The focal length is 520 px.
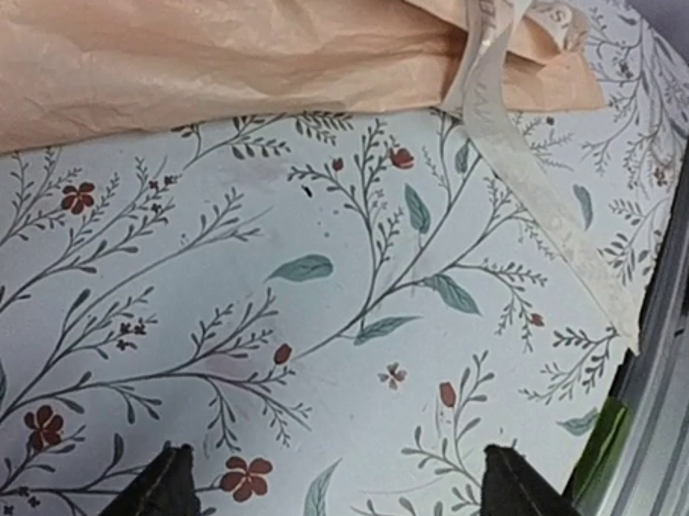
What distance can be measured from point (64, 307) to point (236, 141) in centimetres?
9.8

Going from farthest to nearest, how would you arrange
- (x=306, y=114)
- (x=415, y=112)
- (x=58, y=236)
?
(x=415, y=112), (x=306, y=114), (x=58, y=236)

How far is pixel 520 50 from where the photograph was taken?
0.24 m

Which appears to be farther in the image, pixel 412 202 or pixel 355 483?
pixel 412 202

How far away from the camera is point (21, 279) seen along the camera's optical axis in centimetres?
16.4

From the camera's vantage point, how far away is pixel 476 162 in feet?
0.82

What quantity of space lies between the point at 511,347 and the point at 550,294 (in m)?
0.04

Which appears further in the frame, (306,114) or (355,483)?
(306,114)

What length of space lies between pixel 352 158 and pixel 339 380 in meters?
0.10

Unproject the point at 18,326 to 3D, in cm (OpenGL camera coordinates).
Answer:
(-11.5, -2.6, -15.8)

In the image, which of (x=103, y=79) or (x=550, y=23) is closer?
(x=103, y=79)

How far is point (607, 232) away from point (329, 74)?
17.9 cm

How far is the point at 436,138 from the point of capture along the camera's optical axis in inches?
9.70

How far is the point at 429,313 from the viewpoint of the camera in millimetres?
214

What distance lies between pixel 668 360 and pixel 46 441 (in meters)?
0.30

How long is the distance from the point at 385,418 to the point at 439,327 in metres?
0.04

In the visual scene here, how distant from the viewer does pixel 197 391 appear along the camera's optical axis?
17.5 centimetres

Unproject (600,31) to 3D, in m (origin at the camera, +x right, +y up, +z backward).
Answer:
(0.201, 0.173, -0.340)

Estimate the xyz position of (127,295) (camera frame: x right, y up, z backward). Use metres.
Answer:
(-0.078, -0.015, -0.177)

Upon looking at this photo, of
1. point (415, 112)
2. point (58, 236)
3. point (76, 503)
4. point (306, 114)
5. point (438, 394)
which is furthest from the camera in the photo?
point (415, 112)

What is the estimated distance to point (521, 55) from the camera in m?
0.24

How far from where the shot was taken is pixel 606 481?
0.711 feet

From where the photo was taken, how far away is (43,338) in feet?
0.53
